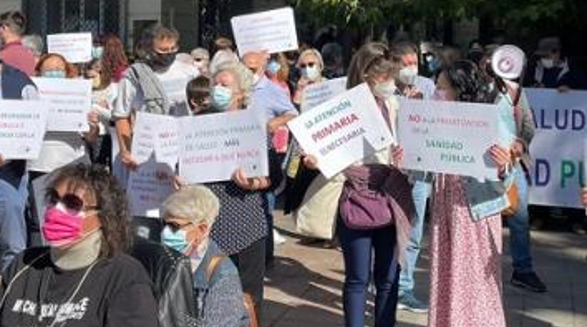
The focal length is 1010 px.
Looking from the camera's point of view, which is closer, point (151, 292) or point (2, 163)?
point (151, 292)

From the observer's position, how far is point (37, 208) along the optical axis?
22.5 feet

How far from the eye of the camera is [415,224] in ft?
23.9

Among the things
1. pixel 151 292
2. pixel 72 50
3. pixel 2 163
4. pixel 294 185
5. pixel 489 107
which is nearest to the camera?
pixel 151 292

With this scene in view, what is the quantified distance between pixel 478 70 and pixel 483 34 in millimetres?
9317

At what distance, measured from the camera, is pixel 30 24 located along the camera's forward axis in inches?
990

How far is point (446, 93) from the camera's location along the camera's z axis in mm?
5729

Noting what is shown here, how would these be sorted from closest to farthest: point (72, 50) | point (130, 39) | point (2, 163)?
point (2, 163) < point (72, 50) < point (130, 39)

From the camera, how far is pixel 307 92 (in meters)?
8.03

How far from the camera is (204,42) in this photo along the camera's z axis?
24.6 meters

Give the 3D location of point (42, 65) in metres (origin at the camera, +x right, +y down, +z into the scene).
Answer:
(-2.00, -0.78, 8.20)

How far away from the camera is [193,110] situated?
5980 mm

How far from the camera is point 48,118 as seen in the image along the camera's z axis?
7192 millimetres

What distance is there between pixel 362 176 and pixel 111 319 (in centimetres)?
239

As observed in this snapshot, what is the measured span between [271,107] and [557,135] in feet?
12.0

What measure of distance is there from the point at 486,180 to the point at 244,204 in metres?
1.36

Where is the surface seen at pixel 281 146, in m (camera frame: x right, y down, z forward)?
(-0.08, -0.11, 6.49)

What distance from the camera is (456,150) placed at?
5213 millimetres

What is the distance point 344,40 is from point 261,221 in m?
17.9

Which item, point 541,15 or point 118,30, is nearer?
point 541,15

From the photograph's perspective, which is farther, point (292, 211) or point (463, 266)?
point (292, 211)

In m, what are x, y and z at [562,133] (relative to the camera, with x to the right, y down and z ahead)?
(2.62, -0.29, 9.65)

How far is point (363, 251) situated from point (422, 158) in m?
0.68
